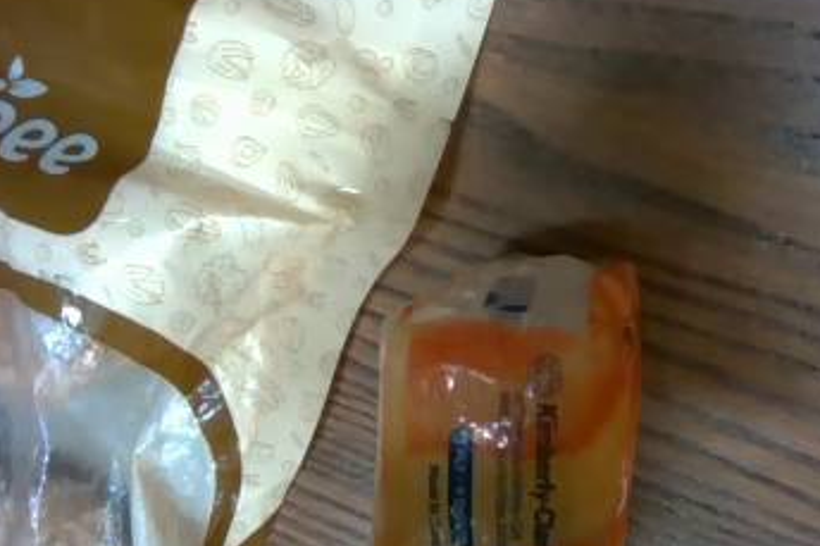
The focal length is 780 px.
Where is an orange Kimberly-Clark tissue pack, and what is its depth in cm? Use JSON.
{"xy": [511, 354], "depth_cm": 7.8}
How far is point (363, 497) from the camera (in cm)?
14.8
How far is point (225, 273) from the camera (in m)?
0.12
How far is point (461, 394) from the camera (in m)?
0.08
